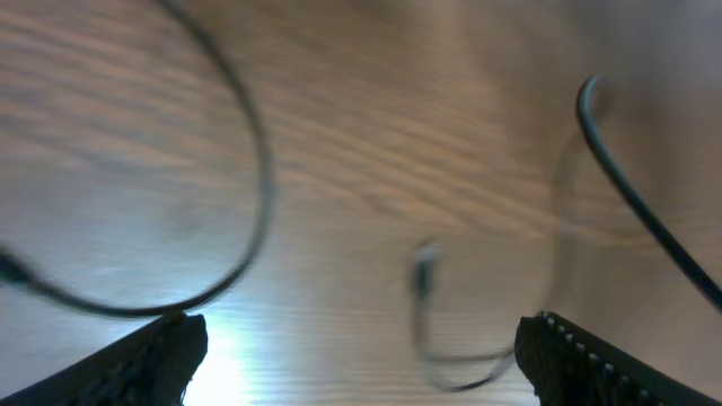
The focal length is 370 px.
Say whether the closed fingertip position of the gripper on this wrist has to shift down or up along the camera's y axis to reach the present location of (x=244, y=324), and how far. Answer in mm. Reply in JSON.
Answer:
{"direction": "down", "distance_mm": 50}

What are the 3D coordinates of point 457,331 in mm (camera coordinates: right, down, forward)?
(85, 117, 333)

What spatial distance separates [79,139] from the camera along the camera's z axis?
0.20m

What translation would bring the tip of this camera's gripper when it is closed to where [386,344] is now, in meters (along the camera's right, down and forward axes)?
(0.020, 0.084, 0.209)

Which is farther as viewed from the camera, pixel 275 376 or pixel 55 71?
pixel 275 376

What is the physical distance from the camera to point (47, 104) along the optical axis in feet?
0.62

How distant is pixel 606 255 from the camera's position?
0.41 metres

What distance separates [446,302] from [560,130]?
7.61 inches

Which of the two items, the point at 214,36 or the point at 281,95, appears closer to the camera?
the point at 214,36

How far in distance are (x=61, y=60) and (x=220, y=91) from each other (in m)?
0.08

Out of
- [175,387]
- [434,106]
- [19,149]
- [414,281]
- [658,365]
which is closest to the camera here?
[175,387]

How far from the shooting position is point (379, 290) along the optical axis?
11.49 inches

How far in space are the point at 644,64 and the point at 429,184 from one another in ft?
0.93

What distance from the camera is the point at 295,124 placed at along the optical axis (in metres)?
0.24

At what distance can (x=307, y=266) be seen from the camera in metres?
0.26

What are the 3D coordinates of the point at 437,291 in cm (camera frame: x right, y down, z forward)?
(6.3, 7.6, 31.6)

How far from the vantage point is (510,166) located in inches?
12.79

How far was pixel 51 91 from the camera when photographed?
188 millimetres

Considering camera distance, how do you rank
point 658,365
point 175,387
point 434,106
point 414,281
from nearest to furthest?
point 175,387 < point 434,106 < point 414,281 < point 658,365

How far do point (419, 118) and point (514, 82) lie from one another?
100 millimetres

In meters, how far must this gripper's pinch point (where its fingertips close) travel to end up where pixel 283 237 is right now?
0.17

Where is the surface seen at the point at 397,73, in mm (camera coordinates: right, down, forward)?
(25, -94, 265)

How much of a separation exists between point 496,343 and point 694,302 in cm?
36.3

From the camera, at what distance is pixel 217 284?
0.785 ft

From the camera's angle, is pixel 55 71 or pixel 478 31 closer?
pixel 55 71

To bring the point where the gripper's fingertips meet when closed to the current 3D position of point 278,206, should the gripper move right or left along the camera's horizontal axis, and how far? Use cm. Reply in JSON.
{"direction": "left", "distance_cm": 5.7}

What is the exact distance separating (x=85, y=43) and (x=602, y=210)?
45.8 cm
